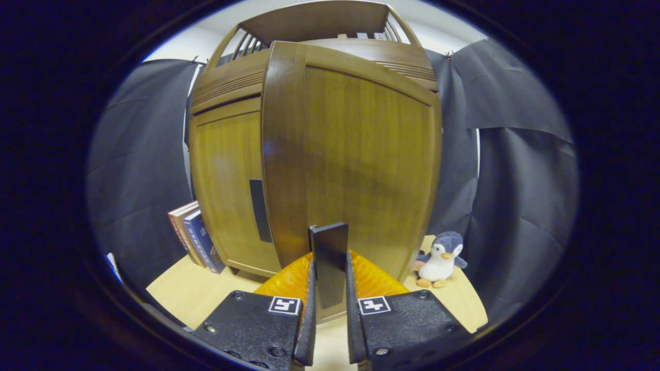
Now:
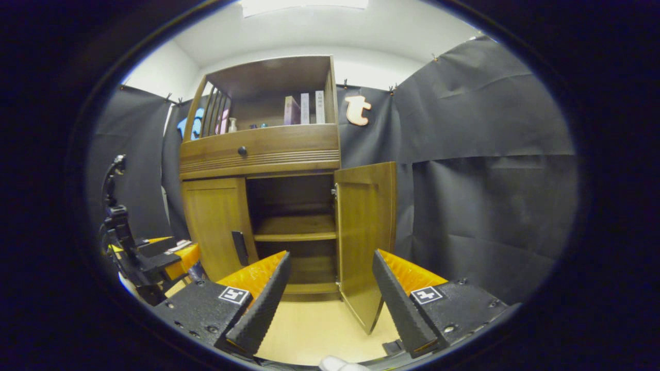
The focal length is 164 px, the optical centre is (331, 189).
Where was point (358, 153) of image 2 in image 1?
hidden
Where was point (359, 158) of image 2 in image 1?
hidden
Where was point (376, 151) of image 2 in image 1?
[442, 109]
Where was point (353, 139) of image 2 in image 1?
hidden
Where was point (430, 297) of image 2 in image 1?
on the gripper
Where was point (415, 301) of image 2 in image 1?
on the gripper
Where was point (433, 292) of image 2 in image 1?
on the gripper
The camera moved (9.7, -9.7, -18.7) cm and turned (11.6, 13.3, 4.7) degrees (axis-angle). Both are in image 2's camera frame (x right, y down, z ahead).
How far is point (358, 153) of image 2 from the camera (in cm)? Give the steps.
Match in image 1: hidden, so can't triangulate
Depth by eye ~ 103.5 cm
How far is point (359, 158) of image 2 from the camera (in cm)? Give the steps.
Match in image 1: hidden, so can't triangulate
Depth by eye ~ 103.7 cm
